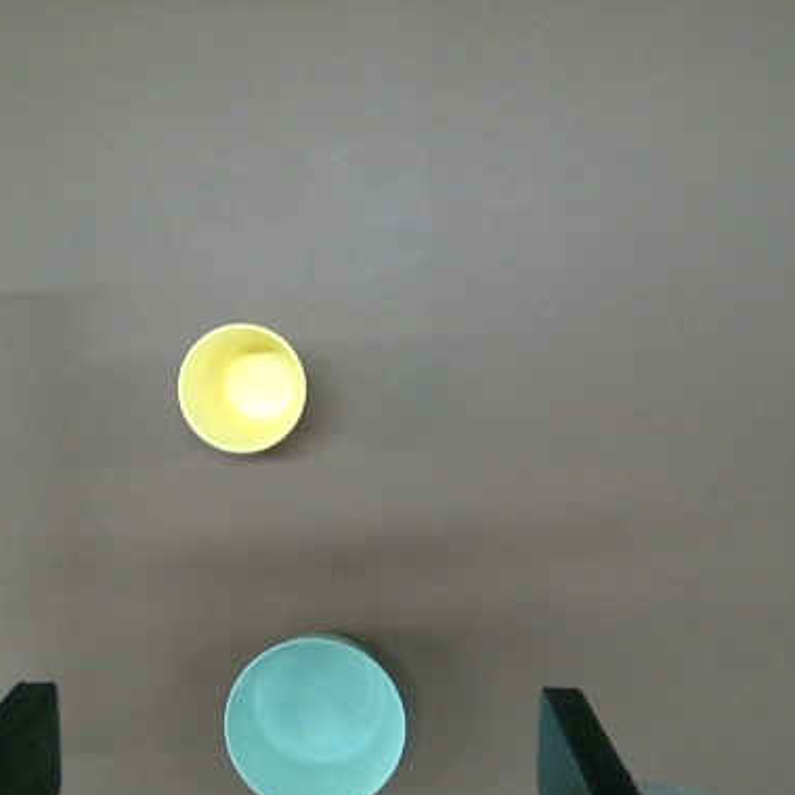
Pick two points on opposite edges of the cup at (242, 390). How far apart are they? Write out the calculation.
Real size: about 8.7 cm
Opposite edges: (242, 324), (242, 454)
Size in pixels = 454 - 324 = 130 px
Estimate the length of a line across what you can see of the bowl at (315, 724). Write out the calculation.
Real size: about 12.1 cm
Opposite edges: (246, 781), (385, 670)
Size in pixels = sqrt((385 - 246)^2 + (781 - 670)^2) = 178 px
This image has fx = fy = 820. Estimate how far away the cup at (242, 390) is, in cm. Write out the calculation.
Distance = focal length * real size / size in pixels = 820 * 8.7 / 130 = 54.9 cm
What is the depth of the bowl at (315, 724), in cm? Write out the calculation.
Distance = focal length * real size / size in pixels = 820 * 12.1 / 178 = 55.7 cm
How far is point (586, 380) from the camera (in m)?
0.564
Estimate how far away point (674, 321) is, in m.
0.559
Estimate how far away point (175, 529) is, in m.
0.581
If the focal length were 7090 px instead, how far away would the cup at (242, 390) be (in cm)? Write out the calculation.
Distance = focal length * real size / size in pixels = 7090 * 8.7 / 130 = 474.5 cm
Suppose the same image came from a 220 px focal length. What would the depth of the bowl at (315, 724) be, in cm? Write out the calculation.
Distance = focal length * real size / size in pixels = 220 * 12.1 / 178 = 15.0 cm
